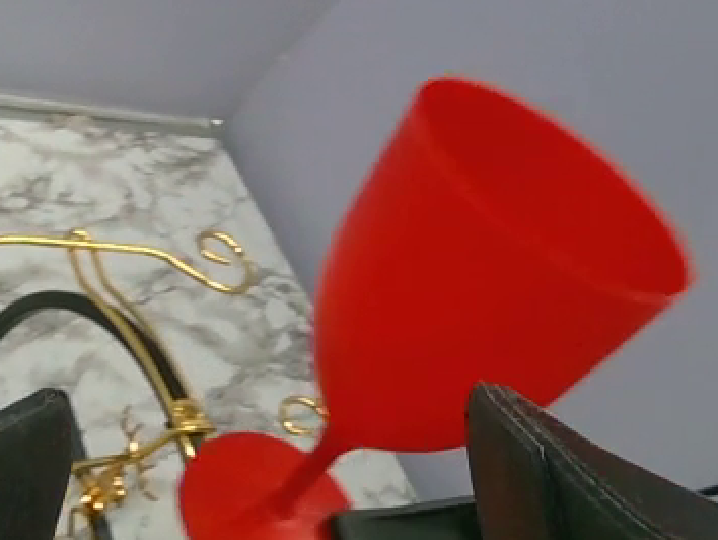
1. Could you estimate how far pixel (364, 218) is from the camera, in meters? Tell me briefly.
The distance from the camera to pixel (364, 218) is 0.204 m.
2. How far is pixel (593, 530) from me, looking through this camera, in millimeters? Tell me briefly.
Along the camera's viewing axis, pixel (593, 530) is 88 mm out.
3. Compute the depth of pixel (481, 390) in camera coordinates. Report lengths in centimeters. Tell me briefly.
Looking through the camera, pixel (481, 390) is about 14.1 cm away.
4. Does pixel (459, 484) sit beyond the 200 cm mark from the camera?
no
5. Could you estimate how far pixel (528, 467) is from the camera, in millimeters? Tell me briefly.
Pixel (528, 467) appears at a camera distance of 110 mm.
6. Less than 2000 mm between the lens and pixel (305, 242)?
yes
